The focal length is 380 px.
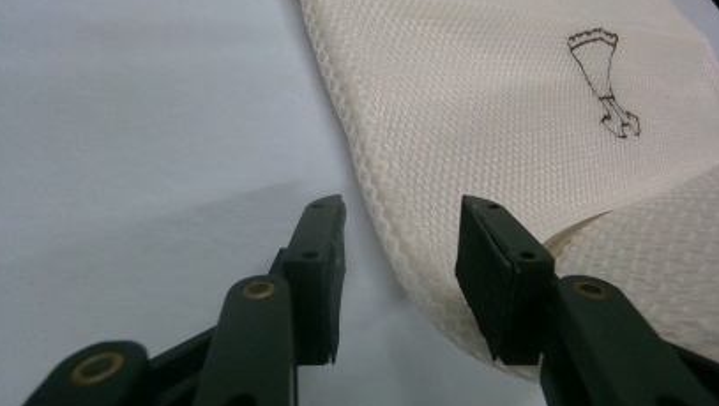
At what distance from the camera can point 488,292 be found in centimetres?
8.1

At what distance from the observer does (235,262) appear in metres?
0.114

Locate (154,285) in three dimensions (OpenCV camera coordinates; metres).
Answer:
(-0.055, 0.022, 0.103)

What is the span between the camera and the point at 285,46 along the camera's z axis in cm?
15.1

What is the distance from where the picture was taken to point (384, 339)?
125 mm

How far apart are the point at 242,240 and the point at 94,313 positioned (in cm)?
4.1

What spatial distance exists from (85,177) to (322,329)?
0.265ft

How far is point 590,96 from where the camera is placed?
235 mm

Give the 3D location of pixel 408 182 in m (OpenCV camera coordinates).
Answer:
(0.018, -0.008, 0.142)

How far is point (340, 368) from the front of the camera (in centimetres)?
11.6

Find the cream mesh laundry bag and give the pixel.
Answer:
[522,105]

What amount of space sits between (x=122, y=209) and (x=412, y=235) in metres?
0.083

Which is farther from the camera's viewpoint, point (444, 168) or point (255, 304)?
point (444, 168)

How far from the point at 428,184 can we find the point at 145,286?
100 millimetres

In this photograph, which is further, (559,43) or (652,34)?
(652,34)

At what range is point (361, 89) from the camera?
147 mm

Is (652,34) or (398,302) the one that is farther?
(652,34)

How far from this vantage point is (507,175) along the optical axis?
0.176 meters
